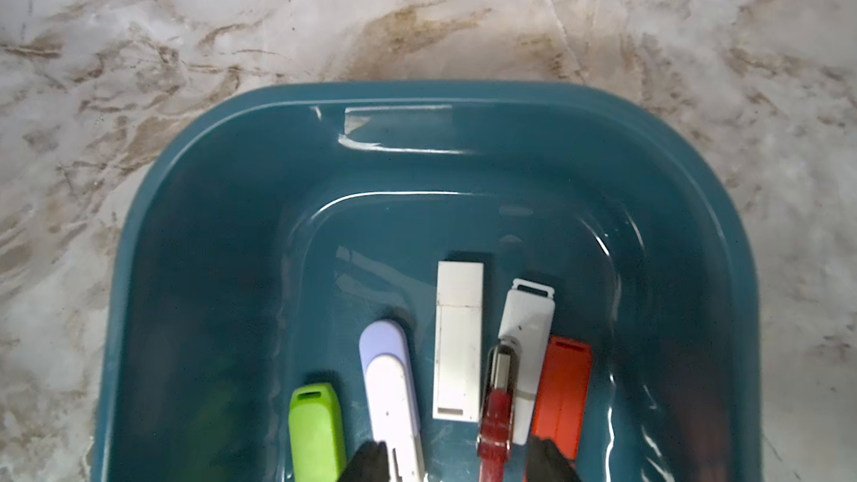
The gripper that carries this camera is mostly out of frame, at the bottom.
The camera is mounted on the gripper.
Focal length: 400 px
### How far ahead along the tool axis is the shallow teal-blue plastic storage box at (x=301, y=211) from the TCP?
About 90 mm.

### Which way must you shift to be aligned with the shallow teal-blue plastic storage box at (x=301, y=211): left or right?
Left.

